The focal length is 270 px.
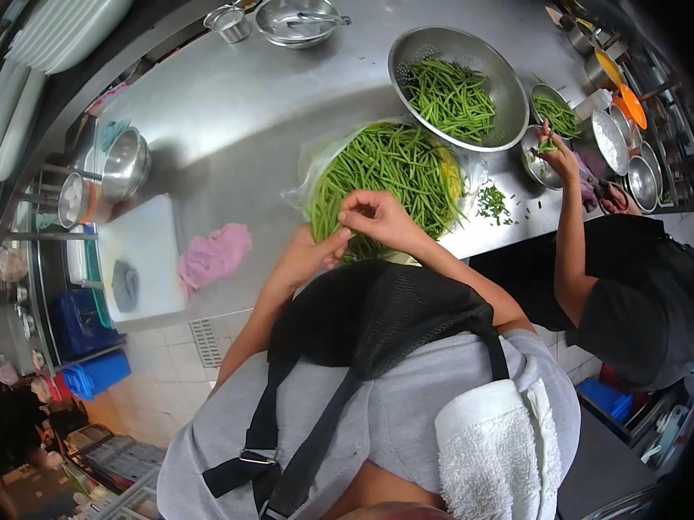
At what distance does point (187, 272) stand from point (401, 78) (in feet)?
2.373

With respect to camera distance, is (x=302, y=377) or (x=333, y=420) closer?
(x=333, y=420)

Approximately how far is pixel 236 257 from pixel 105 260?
572 millimetres

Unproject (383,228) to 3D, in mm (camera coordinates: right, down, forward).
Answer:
(50, -43, 369)

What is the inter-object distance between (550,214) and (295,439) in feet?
2.527

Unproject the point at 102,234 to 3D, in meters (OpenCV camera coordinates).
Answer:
(-0.889, -0.102, 0.673)

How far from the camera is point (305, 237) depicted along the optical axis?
391 millimetres

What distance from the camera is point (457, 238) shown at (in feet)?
1.934

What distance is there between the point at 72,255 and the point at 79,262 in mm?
222

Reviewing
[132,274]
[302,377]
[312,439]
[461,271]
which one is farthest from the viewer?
[132,274]

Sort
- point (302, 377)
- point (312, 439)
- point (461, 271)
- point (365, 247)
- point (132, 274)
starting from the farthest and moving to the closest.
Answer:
point (132, 274)
point (365, 247)
point (461, 271)
point (302, 377)
point (312, 439)

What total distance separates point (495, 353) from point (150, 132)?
109.2 centimetres

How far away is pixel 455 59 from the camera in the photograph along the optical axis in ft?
1.686

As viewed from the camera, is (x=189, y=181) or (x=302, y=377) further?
(x=189, y=181)

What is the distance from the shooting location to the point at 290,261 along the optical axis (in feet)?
1.265

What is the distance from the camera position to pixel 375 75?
22.98 inches

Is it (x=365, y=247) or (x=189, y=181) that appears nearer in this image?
(x=365, y=247)

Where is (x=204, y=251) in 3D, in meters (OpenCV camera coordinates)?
(-0.361, -0.024, 0.616)

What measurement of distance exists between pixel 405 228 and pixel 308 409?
26.9 centimetres

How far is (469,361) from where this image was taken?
19.2 cm

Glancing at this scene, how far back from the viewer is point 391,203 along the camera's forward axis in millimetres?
371

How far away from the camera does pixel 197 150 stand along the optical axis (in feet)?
2.093

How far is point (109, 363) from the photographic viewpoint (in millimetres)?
1539
